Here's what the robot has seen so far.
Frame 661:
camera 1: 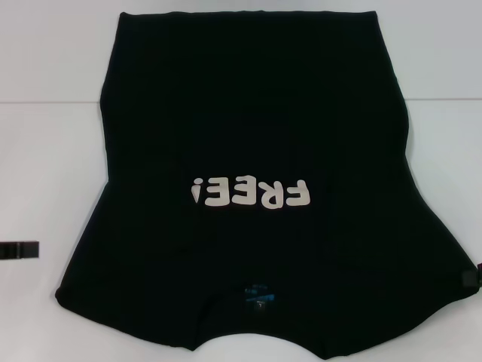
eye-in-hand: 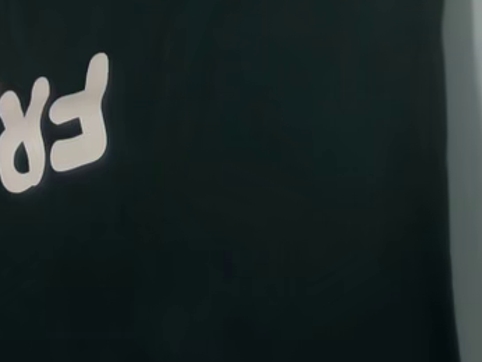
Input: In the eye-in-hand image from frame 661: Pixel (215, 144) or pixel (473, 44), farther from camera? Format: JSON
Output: {"answer": "pixel (215, 144)"}
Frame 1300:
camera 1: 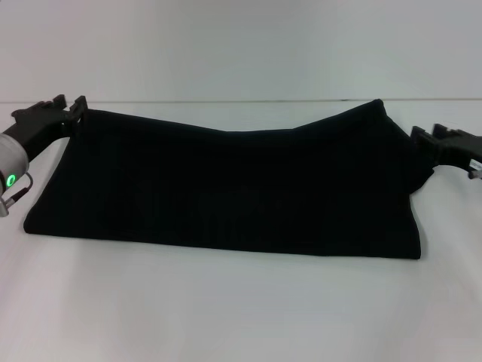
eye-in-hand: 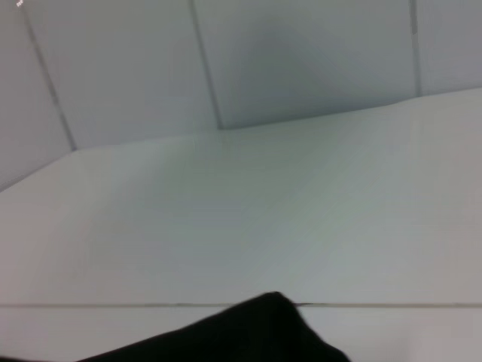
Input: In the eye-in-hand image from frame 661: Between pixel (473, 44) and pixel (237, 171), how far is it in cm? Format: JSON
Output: {"answer_cm": 8.8}
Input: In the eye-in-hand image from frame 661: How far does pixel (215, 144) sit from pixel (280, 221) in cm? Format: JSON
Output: {"answer_cm": 4.4}
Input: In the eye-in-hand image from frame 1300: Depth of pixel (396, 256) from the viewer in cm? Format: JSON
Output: {"answer_cm": 39.8}
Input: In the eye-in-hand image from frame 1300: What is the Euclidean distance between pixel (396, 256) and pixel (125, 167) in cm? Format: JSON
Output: {"answer_cm": 61.1}
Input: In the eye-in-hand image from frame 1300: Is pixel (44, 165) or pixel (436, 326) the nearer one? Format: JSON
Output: {"answer": "pixel (436, 326)"}
